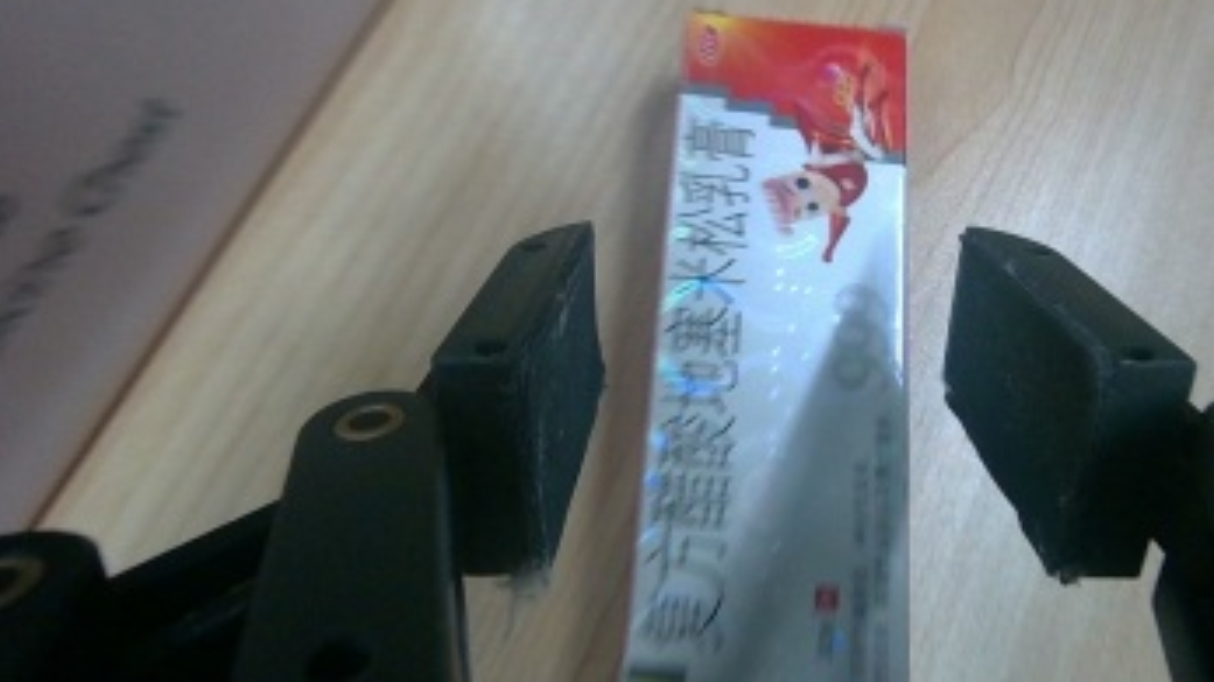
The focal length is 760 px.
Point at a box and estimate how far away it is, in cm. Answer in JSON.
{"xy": [771, 554], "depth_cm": 10.5}
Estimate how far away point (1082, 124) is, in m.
0.155
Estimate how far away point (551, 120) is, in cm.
15.1
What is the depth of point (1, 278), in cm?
9.8
